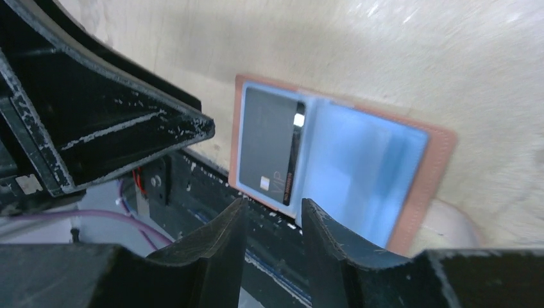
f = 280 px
> Work out how far the grey-silver credit card near (274, 112) is from the camera's viewpoint. A rough figure will do. Tell me briefly.
From the lens, the grey-silver credit card near (274, 112) is about 0.21 m away.
> How long is the grey-silver credit card near (274, 112), measured along its longest visible side? A rough figure will do. Tell me briefly.
In real life, the grey-silver credit card near (274, 112) is about 0.08 m long.
